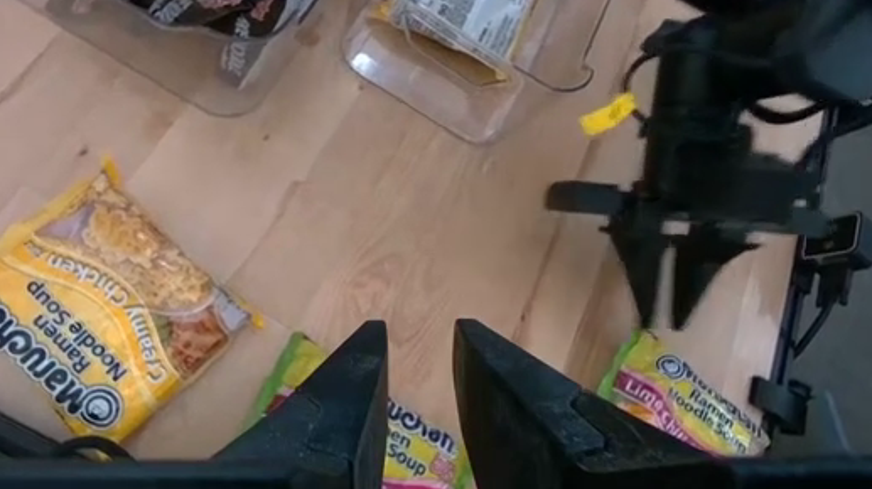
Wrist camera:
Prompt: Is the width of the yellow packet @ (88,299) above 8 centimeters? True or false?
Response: true

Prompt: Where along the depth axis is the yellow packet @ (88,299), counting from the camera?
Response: 29.2 centimeters

